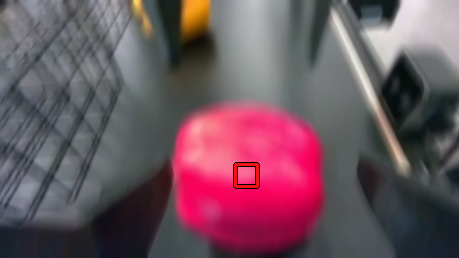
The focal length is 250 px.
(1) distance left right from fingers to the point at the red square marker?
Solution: 0.9 cm left
